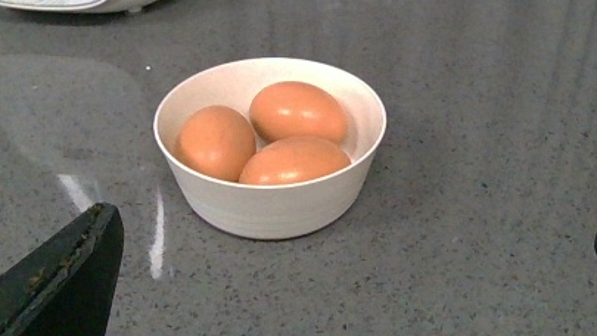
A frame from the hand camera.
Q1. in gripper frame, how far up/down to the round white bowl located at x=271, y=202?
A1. down: 0.106 metres

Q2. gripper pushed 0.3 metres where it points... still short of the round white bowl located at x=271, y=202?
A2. no

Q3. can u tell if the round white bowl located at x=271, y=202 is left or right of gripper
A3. left

